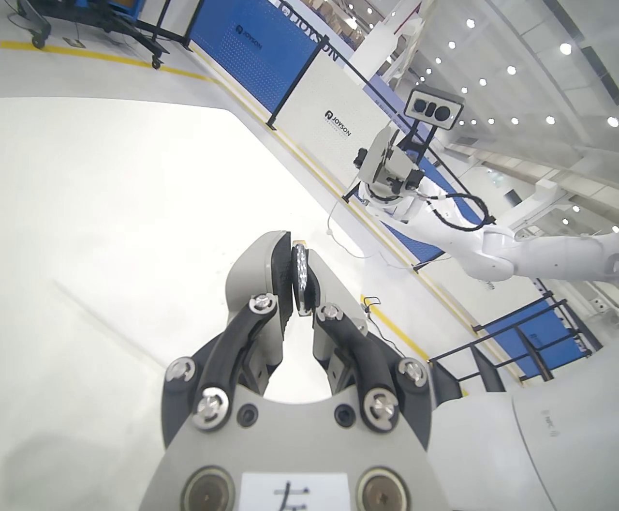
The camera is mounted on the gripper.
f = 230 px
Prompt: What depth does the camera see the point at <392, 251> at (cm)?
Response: around 347.8 centimetres

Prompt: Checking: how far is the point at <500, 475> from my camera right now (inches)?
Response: around 11.5 inches

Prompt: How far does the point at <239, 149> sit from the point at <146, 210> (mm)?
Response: around 331 millimetres

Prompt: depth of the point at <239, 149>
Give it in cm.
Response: around 54.7 centimetres

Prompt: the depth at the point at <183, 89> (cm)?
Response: around 209.4 centimetres

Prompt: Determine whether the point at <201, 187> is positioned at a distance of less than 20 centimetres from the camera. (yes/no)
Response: no

